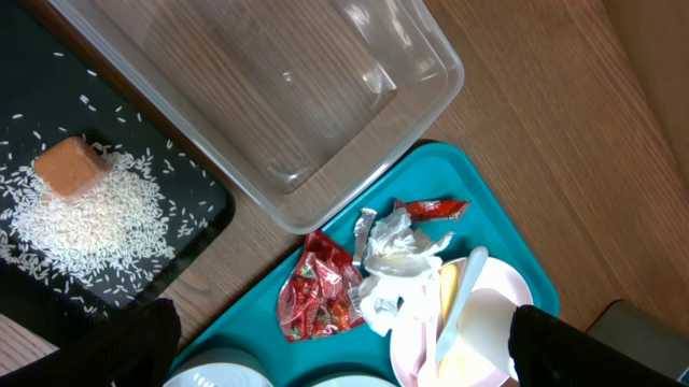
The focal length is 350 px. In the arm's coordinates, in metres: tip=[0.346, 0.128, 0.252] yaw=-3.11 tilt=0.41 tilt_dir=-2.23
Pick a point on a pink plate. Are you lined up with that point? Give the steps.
Pink plate: at (501, 278)
Going straight down, the gripper lands at: (281, 207)
Gap right in the image ≈ 0.256 m
Gap up in the image ≈ -0.106 m
Image right, in the arm's axes = (cos(yaw), sin(yaw)) = (cos(-3.11), sin(-3.11)) = (-1.000, -0.032)
Image up, in the arm's axes = (-sin(yaw), cos(yaw)) = (0.032, -1.000)
Move = gap right × image right + gap up × image up = 0.256 × (-1.000, -0.032) + (-0.106) × (0.032, -1.000) = (-0.259, 0.098) m
Target = tip + move = (0.346, 0.128) + (-0.259, 0.098) = (0.087, 0.226) m
Distance to move = √((-0.259)² + 0.098²) = 0.277 m
Lined up (within 0.02 m)? 0.277 ≥ 0.02, so no
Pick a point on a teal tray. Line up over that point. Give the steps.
Teal tray: at (434, 175)
Going straight down, the gripper lands at: (281, 207)
Gap right in the image ≈ 0.171 m
Gap up in the image ≈ 0.014 m
Image right, in the arm's axes = (cos(yaw), sin(yaw)) = (cos(-3.11), sin(-3.11)) = (-1.000, -0.032)
Image up, in the arm's axes = (-sin(yaw), cos(yaw)) = (0.032, -1.000)
Move = gap right × image right + gap up × image up = 0.171 × (-1.000, -0.032) + 0.014 × (0.032, -1.000) = (-0.171, -0.019) m
Target = tip + move = (0.346, 0.128) + (-0.171, -0.019) = (0.175, 0.109) m
Distance to move = √((-0.171)² + (-0.019)²) = 0.172 m
Lined up to begin with (within 0.02 m)? 0.172 ≥ 0.02, so no
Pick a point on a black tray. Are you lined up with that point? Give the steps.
Black tray: at (46, 79)
Going straight down, the gripper lands at: (281, 207)
Gap right in the image ≈ -0.179 m
Gap up in the image ≈ 0.096 m
Image right, in the arm's axes = (cos(yaw), sin(yaw)) = (cos(-3.11), sin(-3.11)) = (-1.000, -0.032)
Image up, in the arm's axes = (-sin(yaw), cos(yaw)) = (0.032, -1.000)
Move = gap right × image right + gap up × image up = -0.179 × (-1.000, -0.032) + 0.096 × (0.032, -1.000) = (0.182, -0.090) m
Target = tip + move = (0.346, 0.128) + (0.182, -0.090) = (0.528, 0.038) m
Distance to move = √(0.182² + (-0.090)²) = 0.203 m
Lined up (within 0.02 m)? 0.203 ≥ 0.02, so no
